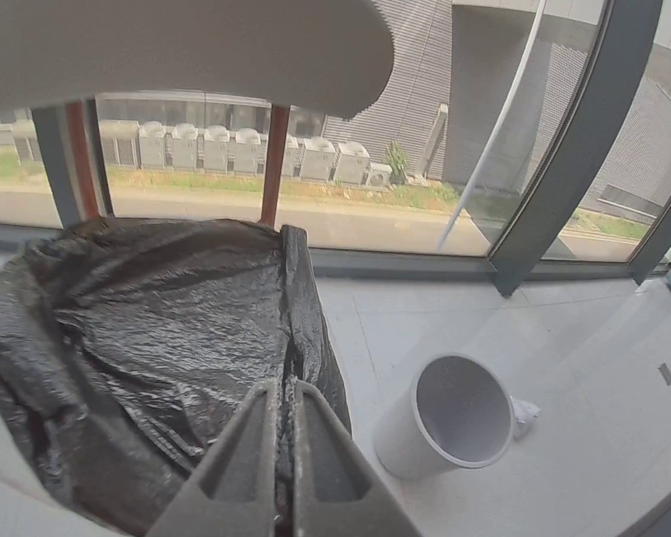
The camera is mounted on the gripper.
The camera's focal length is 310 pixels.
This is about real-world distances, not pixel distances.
<question>Judging from the image, how far is the spot at (477, 22) from the spot at (436, 341)?</question>
<answer>Approx. 86.3 centimeters.</answer>
<question>Which is farther from the spot the photo was taken from, the spot at (336, 73) or the spot at (373, 411)?</question>
<answer>The spot at (373, 411).</answer>
<question>Check if the spot at (436, 341) is closer to camera than the spot at (477, 22). (yes/no)</question>
<answer>No.</answer>
<question>From where this photo was taken, how far away is the spot at (263, 236)?</question>
<answer>Approx. 37.5 centimeters.</answer>
<question>What's the distance to the spot at (263, 49) from the camera position?</question>
<answer>Approx. 22.4 centimeters.</answer>
<question>Distance of the spot at (161, 261) from camera < 50 centimeters? (yes/no)</question>
<answer>Yes.</answer>
